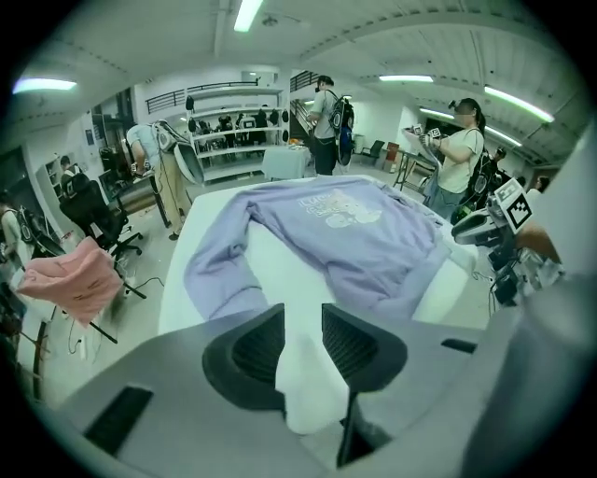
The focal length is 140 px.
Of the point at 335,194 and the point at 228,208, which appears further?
the point at 335,194

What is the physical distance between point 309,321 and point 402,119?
19.929 ft

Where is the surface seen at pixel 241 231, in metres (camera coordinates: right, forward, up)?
(-0.105, 0.235, 0.007)

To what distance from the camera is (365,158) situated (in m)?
4.666

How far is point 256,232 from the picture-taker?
27.9 centimetres

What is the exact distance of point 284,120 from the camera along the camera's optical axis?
97.66 inches

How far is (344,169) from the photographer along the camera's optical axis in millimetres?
3616

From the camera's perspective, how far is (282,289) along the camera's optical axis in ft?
0.624

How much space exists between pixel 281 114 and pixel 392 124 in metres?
3.906

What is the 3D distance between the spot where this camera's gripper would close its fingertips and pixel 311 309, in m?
0.074

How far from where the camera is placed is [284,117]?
2.420 metres

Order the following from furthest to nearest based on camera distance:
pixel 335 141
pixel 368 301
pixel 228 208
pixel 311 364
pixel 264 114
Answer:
1. pixel 264 114
2. pixel 335 141
3. pixel 228 208
4. pixel 368 301
5. pixel 311 364

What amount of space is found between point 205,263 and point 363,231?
31.0 cm

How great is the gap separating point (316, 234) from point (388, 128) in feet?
19.241

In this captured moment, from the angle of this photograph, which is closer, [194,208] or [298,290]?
[298,290]

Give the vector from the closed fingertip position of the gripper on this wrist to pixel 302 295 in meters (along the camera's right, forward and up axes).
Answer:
(-0.006, 0.075, -0.029)

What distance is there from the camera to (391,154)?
4020mm

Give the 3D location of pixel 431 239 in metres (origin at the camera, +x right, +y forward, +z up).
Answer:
(0.311, 0.265, -0.009)

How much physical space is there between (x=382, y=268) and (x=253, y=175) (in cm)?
322.7

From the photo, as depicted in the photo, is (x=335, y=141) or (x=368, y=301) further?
(x=335, y=141)

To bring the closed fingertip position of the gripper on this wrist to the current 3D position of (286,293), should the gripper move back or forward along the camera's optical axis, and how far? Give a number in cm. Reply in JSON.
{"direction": "forward", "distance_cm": 7.6}

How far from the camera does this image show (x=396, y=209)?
361mm

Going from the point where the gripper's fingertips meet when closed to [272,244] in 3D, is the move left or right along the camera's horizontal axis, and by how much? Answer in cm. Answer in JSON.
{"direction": "left", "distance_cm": 6.0}

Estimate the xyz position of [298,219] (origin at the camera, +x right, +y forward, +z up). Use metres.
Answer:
(-0.005, 0.311, 0.036)

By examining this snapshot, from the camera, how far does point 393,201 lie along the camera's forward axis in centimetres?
40.0

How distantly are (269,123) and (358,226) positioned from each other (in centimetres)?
331.8

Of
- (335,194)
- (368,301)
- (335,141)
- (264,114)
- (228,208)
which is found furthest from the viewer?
(264,114)
